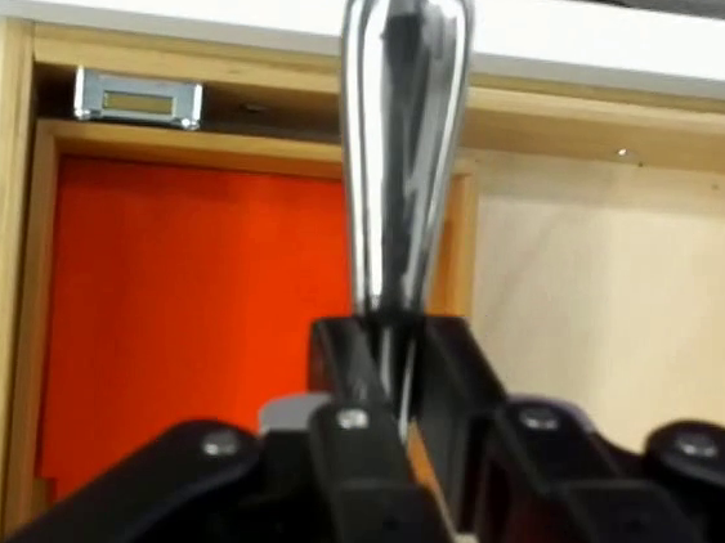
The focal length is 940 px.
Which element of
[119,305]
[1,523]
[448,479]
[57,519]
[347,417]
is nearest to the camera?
[57,519]

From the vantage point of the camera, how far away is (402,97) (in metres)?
0.16

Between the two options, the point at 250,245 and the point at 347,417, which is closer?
the point at 347,417

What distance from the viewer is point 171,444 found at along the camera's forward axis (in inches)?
4.60

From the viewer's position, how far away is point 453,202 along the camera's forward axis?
0.34m

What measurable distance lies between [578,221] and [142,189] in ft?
0.61

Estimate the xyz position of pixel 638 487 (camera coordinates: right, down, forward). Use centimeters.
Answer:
(3.0, 2.4, 11.0)

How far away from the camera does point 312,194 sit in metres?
0.37

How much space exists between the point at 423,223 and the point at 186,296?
0.20m

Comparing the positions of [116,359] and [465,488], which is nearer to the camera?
[465,488]

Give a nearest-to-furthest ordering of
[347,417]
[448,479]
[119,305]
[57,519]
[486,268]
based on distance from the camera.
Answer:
[57,519]
[347,417]
[448,479]
[119,305]
[486,268]

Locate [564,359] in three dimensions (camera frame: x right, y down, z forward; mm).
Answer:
(84, 38, 416)

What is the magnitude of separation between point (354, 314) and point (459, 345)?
0.072ft

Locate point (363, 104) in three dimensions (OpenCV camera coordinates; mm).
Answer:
(0, -28, 162)

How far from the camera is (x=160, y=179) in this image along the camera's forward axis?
0.35 m

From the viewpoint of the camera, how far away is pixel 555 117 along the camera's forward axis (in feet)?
1.09

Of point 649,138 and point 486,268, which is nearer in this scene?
point 649,138

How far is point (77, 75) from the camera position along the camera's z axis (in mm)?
288

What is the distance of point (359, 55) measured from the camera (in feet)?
0.53

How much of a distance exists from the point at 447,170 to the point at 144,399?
8.64 inches

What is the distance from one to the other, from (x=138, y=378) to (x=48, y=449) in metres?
0.04

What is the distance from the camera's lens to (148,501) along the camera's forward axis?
10.5 centimetres

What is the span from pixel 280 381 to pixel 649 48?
0.17 metres
